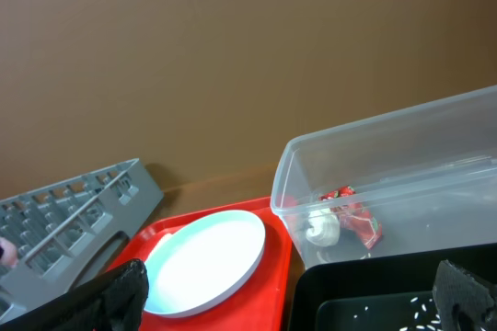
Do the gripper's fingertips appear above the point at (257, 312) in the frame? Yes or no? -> yes
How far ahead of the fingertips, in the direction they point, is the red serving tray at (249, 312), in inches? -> 5.9 in
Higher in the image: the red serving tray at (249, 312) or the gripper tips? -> the gripper tips
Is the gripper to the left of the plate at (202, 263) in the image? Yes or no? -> no
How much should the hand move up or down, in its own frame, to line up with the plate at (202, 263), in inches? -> down by 8.8 in
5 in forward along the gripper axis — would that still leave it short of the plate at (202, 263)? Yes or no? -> yes
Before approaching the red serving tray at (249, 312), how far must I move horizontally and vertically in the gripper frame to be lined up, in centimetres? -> left by 4.4 cm; down by 20.2 cm
